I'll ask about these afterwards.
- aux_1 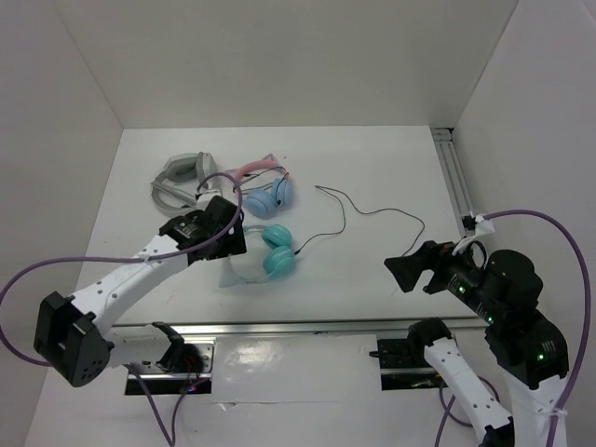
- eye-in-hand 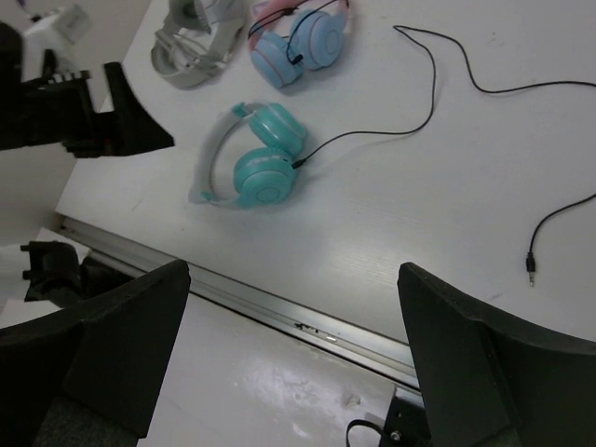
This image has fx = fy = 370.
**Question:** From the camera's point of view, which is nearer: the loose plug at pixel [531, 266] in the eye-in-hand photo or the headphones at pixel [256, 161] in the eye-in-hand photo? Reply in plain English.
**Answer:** That would be the loose plug.

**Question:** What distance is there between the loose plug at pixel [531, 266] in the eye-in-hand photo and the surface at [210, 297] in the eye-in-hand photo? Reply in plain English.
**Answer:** It comes to 42.1 centimeters.

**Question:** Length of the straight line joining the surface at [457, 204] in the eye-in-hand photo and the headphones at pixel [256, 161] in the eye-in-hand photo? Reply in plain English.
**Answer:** Looks like 25.7 centimeters.

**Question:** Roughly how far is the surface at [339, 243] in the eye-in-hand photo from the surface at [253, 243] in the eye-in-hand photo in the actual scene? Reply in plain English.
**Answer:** Approximately 13.6 centimeters.

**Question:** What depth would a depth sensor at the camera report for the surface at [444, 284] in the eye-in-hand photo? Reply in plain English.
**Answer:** About 11.4 centimeters from the camera.

